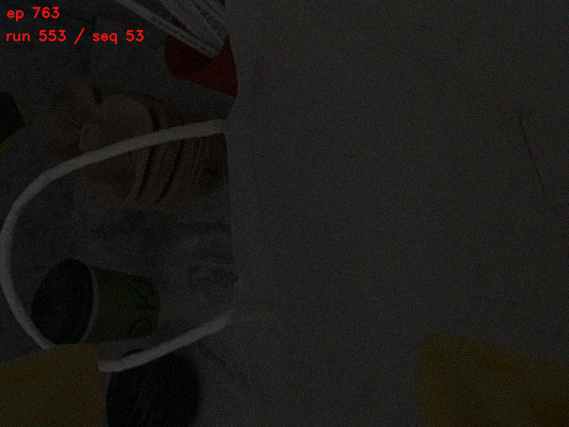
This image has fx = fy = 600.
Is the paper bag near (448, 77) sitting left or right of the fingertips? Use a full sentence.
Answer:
Relative to the gripper, the paper bag near (448, 77) is on the right.
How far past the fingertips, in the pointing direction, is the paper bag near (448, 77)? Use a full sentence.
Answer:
To be level with the paper bag near (448, 77), the gripper must still advance 24.9 centimetres.
